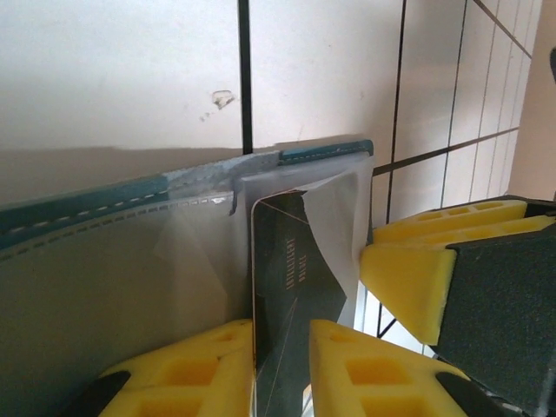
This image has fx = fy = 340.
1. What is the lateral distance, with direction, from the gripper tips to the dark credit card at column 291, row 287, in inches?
0.1 in to the right.
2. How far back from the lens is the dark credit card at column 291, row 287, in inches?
3.9 in.
